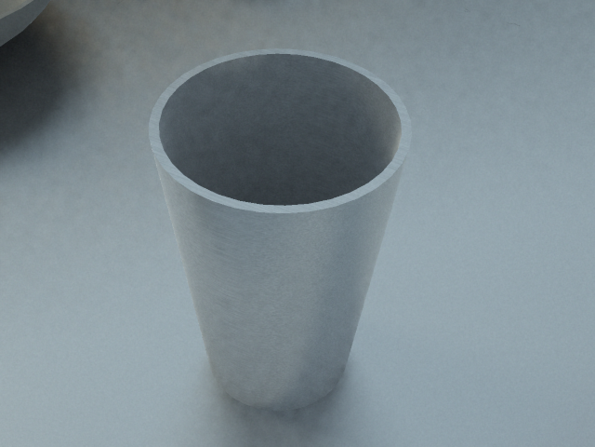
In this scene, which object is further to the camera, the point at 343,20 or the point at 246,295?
the point at 343,20

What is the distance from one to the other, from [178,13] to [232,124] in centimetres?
24.1

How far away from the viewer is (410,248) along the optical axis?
1.215 ft

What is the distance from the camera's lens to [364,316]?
13.49 inches

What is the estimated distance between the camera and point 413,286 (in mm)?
355

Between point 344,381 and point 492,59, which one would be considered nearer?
point 344,381

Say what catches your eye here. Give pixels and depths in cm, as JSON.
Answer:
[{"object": "cup", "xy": [277, 258], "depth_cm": 23.7}]

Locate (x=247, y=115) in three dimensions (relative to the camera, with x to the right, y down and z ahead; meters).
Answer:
(-0.017, -0.037, 0.287)

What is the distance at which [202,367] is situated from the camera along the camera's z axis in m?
0.32

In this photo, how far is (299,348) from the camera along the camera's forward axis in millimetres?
277

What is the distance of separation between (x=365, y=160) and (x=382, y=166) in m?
0.01

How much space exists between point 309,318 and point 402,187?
14.9 centimetres

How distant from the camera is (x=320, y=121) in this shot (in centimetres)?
28.8

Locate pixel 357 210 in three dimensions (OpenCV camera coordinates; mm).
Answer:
(17, -3, 231)

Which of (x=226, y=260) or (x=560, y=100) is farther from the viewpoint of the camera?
(x=560, y=100)

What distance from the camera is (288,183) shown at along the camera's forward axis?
0.31 metres

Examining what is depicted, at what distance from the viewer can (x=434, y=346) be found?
33.2 centimetres

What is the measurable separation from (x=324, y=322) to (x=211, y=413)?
6.7 centimetres
